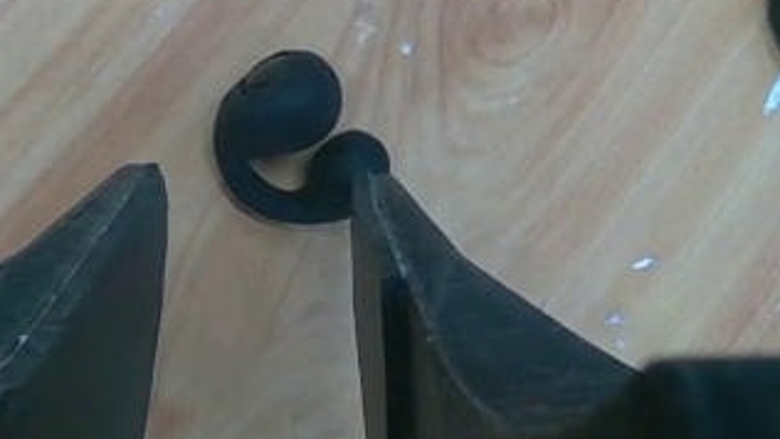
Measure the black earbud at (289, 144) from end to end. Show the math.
Physical size ≈ 2.6 cm
Opposite edges: (245, 78), (339, 220)
Size in the image = √((339 - 245)² + (220 - 78)²) = 170 px
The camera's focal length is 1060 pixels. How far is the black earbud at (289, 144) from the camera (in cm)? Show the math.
Distance = focal length × physical size / size in the image = 1060 × 2.6 / 170 = 16.2 cm
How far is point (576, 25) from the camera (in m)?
0.173
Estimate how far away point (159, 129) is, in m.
0.159
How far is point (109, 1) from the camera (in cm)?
15.5
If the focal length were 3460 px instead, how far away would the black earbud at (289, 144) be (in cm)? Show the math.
Distance = focal length × physical size / size in the image = 3460 × 2.6 / 170 = 52.9 cm
